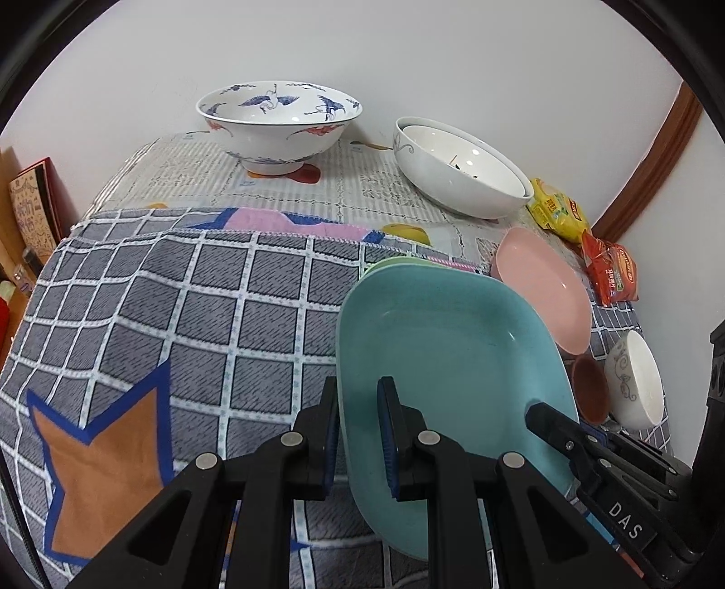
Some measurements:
the checked cloth at column 181, row 326 observed depth (mm): 152
depth at the surface at column 162, row 113 (mm): 258
farther target (the surface at column 300, row 200, the surface at column 353, row 384): surface at column 300, row 200
the surface at column 217, row 195 depth (mm): 230
depth of the surface at column 214, row 262 (mm): 179
